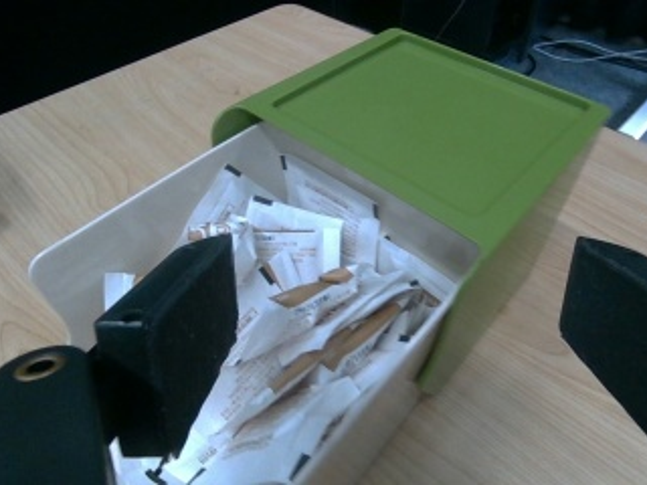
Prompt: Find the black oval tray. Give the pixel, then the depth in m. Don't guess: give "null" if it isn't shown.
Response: null

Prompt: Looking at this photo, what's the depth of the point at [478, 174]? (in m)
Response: About 0.179 metres

